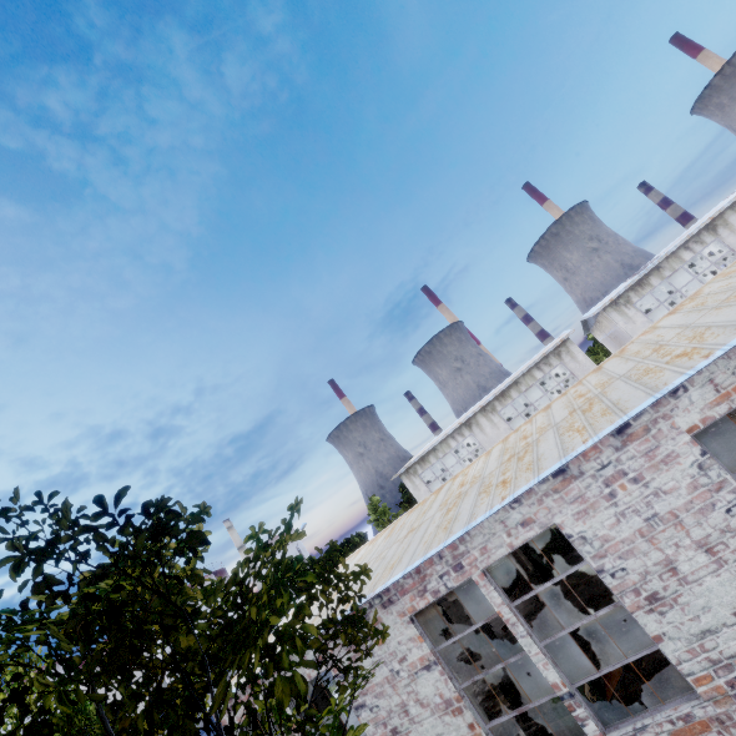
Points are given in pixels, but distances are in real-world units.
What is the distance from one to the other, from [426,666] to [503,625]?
9.74 meters

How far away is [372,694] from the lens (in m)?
8.68

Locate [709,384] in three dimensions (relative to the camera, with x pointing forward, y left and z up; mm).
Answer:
(6162, -5278, -270)

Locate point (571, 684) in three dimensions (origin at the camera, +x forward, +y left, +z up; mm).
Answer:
(7096, -3640, -5644)

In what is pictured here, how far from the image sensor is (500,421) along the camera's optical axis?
28.9 meters

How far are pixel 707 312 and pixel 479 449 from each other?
195ft

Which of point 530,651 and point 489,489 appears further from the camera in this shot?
point 489,489

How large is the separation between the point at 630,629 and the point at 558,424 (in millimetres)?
6159

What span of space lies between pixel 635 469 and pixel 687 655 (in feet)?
9.54

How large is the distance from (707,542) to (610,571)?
1.49 m

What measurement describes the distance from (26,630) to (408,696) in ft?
25.1

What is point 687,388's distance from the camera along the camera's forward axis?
20.6ft

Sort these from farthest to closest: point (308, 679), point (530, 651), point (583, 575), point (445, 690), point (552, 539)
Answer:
point (552, 539)
point (583, 575)
point (308, 679)
point (445, 690)
point (530, 651)

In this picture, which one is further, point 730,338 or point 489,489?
point 489,489

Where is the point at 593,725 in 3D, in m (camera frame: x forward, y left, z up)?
(6.81, -3.86, -6.12)

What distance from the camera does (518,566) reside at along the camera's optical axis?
51.9ft

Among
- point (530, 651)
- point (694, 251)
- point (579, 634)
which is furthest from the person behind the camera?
point (694, 251)

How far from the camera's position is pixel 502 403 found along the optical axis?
2886 cm

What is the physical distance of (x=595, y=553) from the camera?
6.82 meters

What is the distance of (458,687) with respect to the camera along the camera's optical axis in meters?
7.95

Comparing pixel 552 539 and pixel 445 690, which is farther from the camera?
pixel 552 539

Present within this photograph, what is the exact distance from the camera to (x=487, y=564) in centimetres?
762

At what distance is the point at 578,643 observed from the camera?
11543 mm
